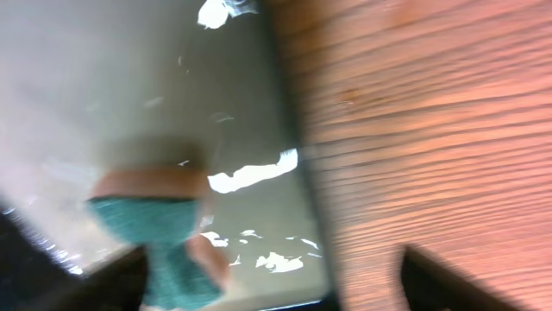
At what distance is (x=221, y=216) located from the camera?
0.173 m

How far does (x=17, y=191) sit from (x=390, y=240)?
0.233 m

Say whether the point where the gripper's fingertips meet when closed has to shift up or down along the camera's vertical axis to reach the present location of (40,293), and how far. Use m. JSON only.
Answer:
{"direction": "down", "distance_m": 0.054}

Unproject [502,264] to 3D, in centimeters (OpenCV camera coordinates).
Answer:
(17.9, 8.6, 21.7)

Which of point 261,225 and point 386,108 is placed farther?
point 261,225

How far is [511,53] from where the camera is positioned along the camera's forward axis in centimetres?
12.8

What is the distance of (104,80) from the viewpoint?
0.126m

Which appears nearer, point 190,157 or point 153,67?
point 153,67

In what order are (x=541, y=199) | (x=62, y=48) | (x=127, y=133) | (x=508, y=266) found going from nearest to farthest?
(x=62, y=48) < (x=127, y=133) < (x=541, y=199) < (x=508, y=266)

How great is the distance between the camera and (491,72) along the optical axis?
0.434 feet

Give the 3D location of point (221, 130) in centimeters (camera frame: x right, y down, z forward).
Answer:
(-2.6, -1.2, 14.2)

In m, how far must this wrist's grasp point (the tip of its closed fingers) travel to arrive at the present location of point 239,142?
0.068

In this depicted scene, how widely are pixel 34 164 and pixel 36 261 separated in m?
0.074

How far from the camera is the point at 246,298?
8.77 inches

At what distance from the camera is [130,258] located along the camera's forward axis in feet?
0.275

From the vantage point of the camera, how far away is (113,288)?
75 mm

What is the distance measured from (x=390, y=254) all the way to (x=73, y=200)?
0.695 ft

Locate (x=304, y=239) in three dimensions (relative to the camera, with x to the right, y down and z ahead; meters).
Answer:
(0.021, 0.057, 0.188)

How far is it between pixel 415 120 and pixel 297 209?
3.27 inches

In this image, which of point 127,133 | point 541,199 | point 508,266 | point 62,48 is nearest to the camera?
point 62,48

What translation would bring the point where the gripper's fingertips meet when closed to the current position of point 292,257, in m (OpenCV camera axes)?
(0.014, 0.037, 0.102)

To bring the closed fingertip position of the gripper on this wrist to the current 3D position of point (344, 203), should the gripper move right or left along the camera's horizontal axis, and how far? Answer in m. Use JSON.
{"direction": "right", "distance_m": 0.044}

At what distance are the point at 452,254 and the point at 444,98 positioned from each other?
132 millimetres

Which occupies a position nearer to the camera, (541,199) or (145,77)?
(145,77)

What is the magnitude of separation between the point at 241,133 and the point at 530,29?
0.456 feet

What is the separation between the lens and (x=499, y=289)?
0.236m

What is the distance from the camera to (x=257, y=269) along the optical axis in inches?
7.98
